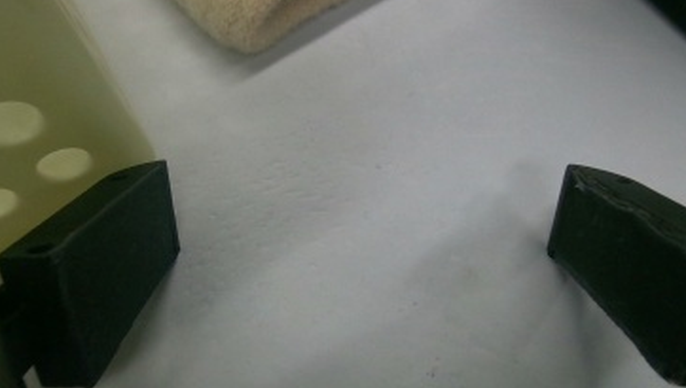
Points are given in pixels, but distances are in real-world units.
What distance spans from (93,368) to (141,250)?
21 mm

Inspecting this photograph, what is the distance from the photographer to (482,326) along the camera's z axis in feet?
0.30

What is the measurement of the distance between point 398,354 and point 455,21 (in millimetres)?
101

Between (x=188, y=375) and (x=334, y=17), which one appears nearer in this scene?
(x=188, y=375)

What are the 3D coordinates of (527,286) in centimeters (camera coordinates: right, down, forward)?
(4.3, 2.2, 9.6)

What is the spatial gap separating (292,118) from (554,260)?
0.247 feet

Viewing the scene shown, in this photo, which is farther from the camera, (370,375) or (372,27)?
(372,27)

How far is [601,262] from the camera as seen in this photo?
7.4cm

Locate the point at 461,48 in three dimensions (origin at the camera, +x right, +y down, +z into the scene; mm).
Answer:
(36, -44, 125)

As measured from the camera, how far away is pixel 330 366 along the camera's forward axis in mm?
88

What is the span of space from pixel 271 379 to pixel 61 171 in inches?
2.37

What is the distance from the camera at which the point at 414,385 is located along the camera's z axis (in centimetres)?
8.7

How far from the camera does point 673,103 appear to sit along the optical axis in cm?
12.0

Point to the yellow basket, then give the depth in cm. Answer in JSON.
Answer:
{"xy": [0, 135], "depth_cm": 6.6}

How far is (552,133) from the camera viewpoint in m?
0.11

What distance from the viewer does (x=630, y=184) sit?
0.245ft

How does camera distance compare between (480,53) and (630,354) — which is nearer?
(630,354)

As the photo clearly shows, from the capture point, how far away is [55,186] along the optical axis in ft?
0.27
